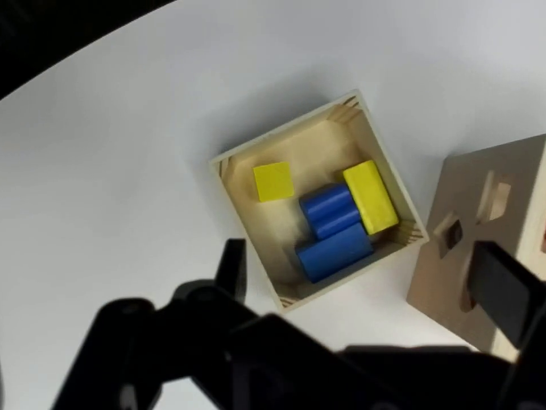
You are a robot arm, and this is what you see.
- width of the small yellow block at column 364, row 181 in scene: 3 cm
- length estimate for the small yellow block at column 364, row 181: 6 cm
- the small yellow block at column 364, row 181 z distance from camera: 35 cm
